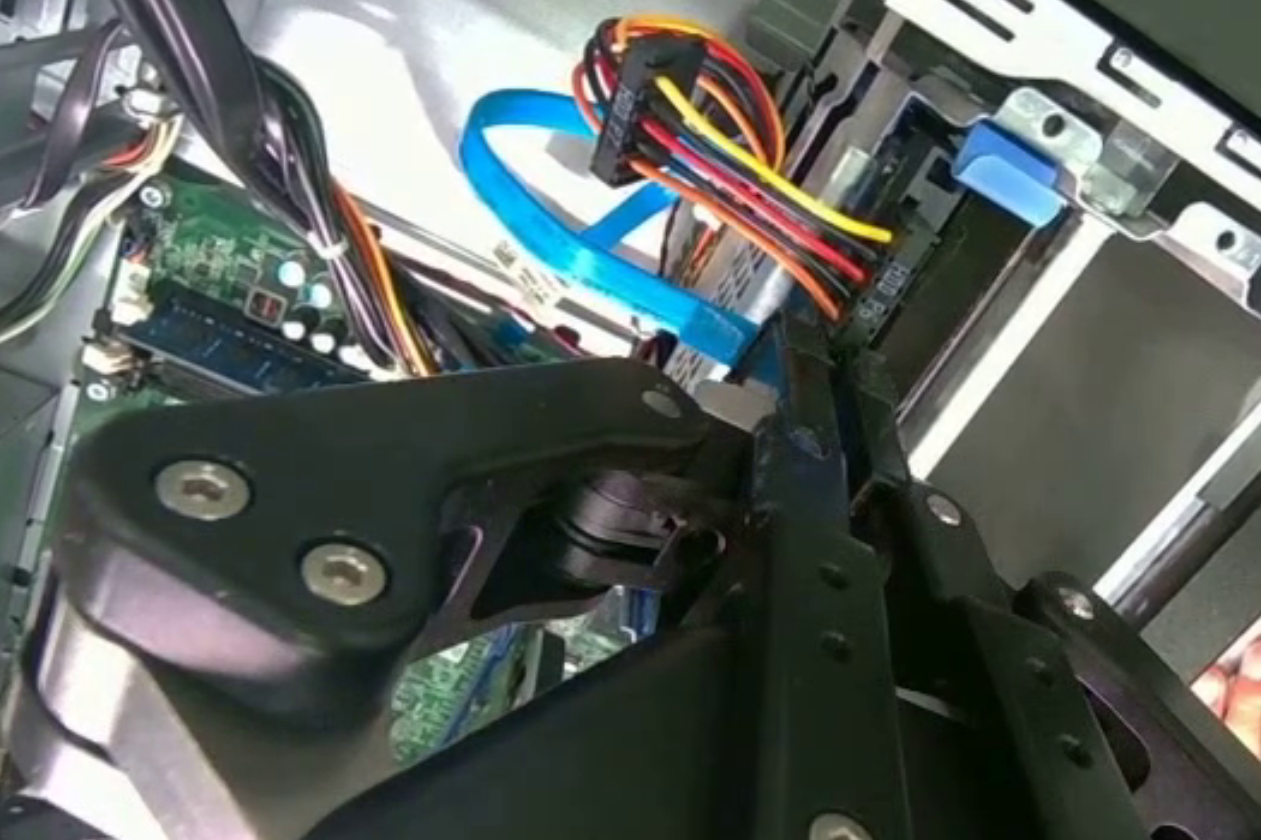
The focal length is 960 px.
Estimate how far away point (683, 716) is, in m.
0.080
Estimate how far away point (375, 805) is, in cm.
6.2
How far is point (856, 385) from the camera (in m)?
0.148
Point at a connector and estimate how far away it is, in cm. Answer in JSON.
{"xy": [652, 58], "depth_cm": 14.2}
